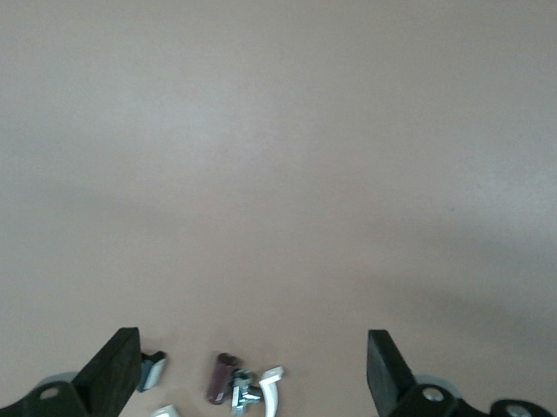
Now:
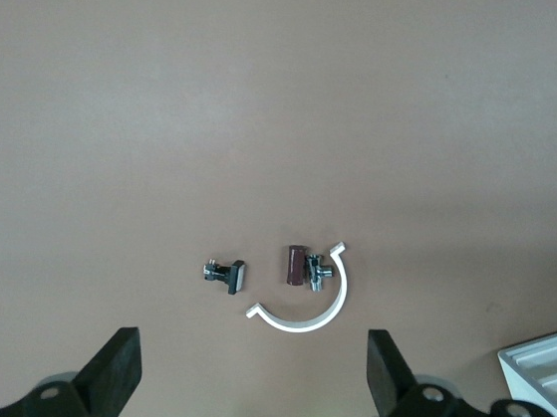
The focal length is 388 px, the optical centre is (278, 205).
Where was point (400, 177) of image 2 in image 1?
[367, 311]
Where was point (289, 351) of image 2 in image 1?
out of view
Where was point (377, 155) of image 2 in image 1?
[346, 279]
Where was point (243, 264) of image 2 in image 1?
[164, 357]
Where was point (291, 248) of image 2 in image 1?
[220, 358]
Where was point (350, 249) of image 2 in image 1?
[289, 376]
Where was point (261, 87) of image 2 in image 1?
[230, 165]
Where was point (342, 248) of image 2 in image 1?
[277, 377]
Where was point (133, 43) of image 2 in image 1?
[102, 82]
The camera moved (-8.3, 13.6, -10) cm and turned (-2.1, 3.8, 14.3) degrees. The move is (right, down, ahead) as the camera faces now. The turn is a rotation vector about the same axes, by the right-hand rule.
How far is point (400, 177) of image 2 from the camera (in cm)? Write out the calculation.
In image 1: (367, 311)
Lens distortion: small
Without the rotation = (367, 311) rotated by (2.1, -3.8, -14.3) degrees = (361, 273)
Parallax in y = 273 - 177 = 96 px
Pixels from centre = 273 - 205 = 68 px
Depth = (focal length * move down - pixels from centre * move ahead) / parallax = (388 * 13.6 - 68 * (-10)) / 96 = (5276.8 - (-680)) / 96 = 5956.8 / 96 = 62.1 cm
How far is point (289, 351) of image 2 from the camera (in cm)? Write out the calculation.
In image 1: out of view, so can't triangulate
Depth ≈ 66.5 cm
